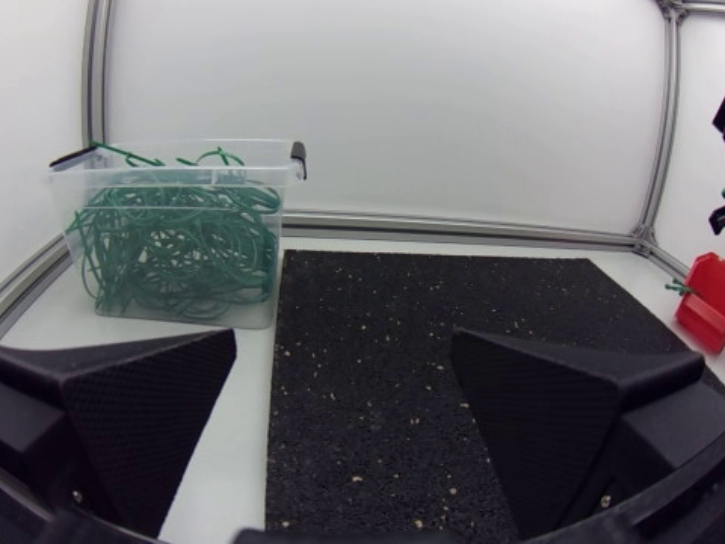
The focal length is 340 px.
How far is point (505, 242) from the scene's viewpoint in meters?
0.664

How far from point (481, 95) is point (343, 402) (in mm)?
575

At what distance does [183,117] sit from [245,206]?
374 mm

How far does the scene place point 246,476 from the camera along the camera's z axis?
0.201m

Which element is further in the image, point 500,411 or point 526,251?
point 526,251

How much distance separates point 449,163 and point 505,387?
23.72 inches

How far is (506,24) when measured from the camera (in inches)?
19.23

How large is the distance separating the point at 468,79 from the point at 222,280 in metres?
0.542

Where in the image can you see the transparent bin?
[160, 159]

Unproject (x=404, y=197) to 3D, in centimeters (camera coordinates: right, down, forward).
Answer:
(8.0, -14.1, 63.4)

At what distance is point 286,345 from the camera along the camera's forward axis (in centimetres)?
31.9

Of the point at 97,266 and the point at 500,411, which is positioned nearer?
the point at 500,411

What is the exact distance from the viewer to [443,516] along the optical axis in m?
0.180

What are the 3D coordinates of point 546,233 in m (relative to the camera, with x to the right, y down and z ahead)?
(0.405, -0.078, 0.674)

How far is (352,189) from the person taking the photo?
612mm

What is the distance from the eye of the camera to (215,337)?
0.295 feet

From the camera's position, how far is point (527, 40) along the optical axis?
1.661 feet

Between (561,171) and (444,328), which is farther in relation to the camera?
(561,171)
